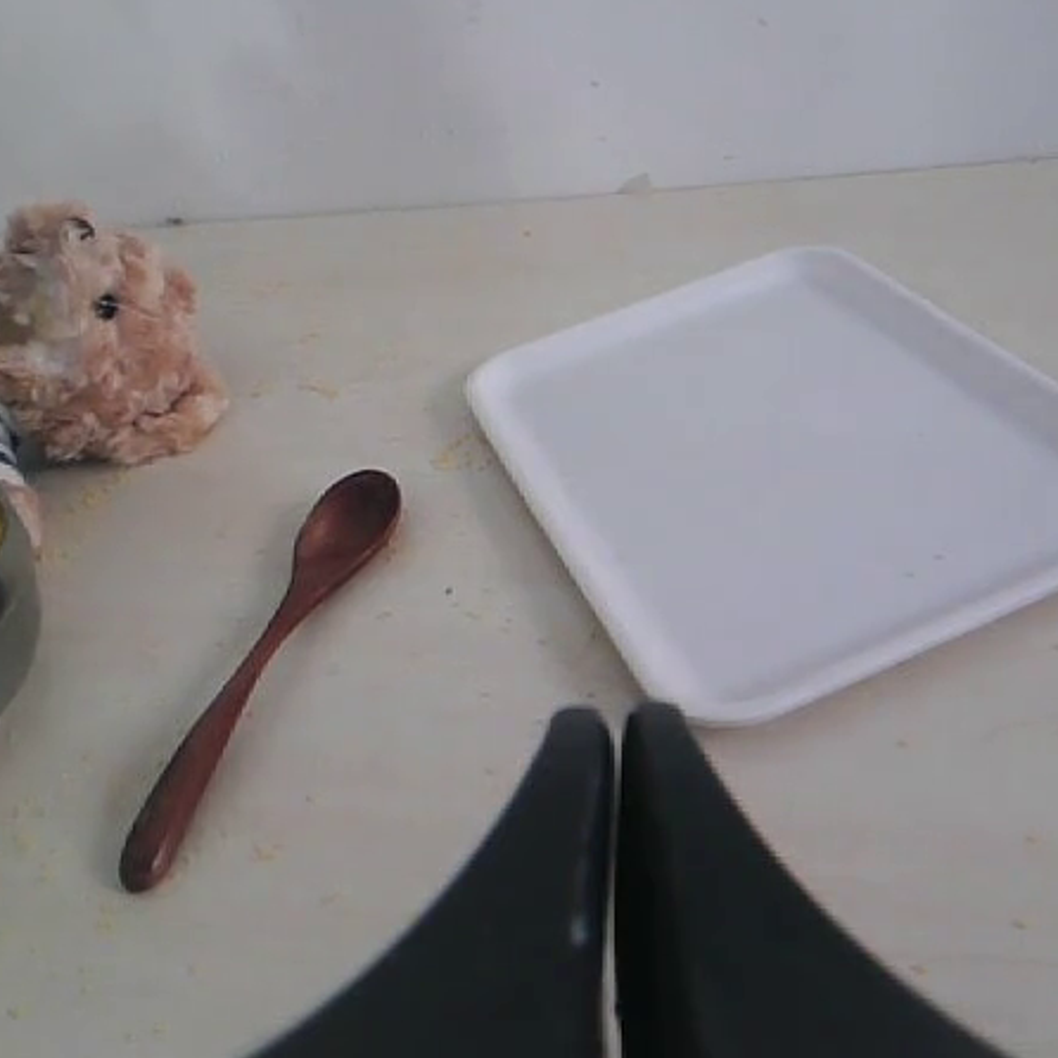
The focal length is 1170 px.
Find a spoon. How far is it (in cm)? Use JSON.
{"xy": [352, 520], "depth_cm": 45.5}
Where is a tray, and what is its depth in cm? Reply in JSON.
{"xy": [795, 480], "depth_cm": 44.2}
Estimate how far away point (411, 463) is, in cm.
50.3
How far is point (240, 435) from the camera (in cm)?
55.0
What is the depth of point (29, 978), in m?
0.327
